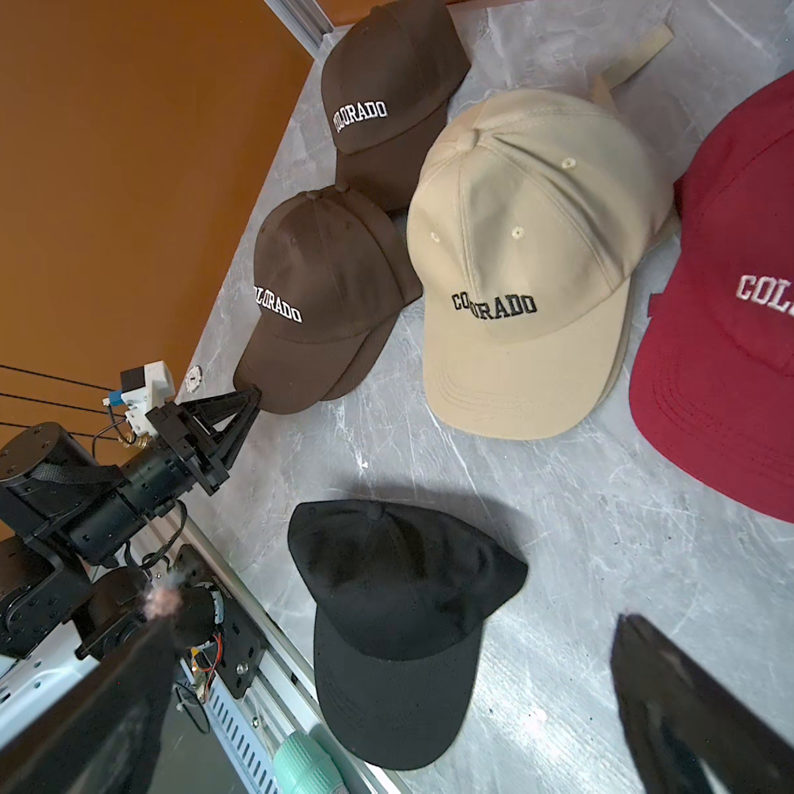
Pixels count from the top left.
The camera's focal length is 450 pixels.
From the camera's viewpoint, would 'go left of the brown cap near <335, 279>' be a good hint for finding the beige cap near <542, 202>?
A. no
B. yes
A
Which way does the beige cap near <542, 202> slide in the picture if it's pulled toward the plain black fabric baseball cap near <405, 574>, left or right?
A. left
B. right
A
